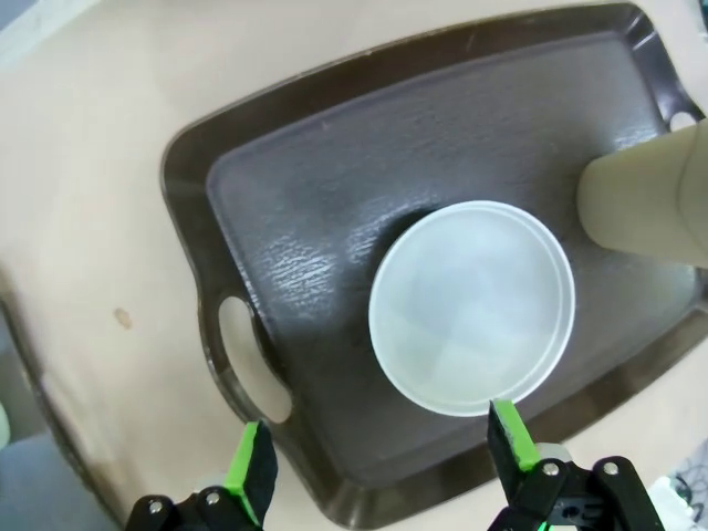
Question: Estimate the distance from the camera to the point at (75, 216).
Answer: 21.4 centimetres

Question: Give me the direct distance from the point at (197, 41) to the bowl near (472, 305).
Answer: 23.6 centimetres

Question: The point at (533, 169) or the point at (197, 41), farther from camera?
Answer: the point at (533, 169)

Question: What's the depth to the bowl near (472, 305)?
Answer: 22.2 centimetres

Question: please estimate depth for the point at (535, 187)
Answer: 24.7 centimetres

Question: Camera-to-point at (376, 158) range?
Answer: 24.0 centimetres

